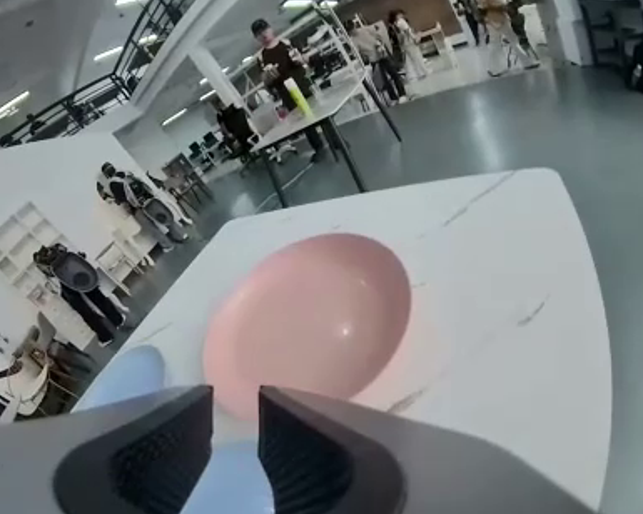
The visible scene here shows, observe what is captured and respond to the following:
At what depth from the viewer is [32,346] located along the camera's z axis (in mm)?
1219

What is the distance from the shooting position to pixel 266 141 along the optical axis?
153.0cm

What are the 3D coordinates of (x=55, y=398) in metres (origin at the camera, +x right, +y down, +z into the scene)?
(-2.336, 1.363, 1.277)

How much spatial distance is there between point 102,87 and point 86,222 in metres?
4.044

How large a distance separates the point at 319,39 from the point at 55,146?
159.62 inches

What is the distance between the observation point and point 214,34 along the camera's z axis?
3.300 meters

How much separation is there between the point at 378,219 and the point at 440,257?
0.125 metres

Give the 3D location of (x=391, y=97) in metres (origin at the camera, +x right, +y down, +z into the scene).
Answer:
(1.247, -2.506, 3.874)

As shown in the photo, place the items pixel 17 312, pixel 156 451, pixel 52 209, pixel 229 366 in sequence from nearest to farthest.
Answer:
pixel 156 451 < pixel 229 366 < pixel 17 312 < pixel 52 209

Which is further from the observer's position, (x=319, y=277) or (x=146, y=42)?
(x=146, y=42)

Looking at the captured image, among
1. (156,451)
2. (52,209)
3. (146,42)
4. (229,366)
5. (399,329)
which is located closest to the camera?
(156,451)

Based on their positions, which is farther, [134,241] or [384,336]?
[134,241]

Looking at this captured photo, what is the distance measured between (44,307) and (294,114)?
3.575 m

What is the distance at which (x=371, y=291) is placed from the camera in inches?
11.81

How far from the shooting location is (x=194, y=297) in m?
0.455

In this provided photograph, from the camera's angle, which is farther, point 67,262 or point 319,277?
point 67,262

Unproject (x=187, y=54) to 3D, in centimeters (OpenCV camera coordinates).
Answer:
(-196.5, -353.9, 323.8)

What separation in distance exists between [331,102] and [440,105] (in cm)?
201.8

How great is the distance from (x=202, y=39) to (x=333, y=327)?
193.87 inches

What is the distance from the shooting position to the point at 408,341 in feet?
0.780

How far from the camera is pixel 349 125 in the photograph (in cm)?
352.4

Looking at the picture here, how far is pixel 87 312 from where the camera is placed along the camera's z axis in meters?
1.807

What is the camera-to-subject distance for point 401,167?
6.742ft
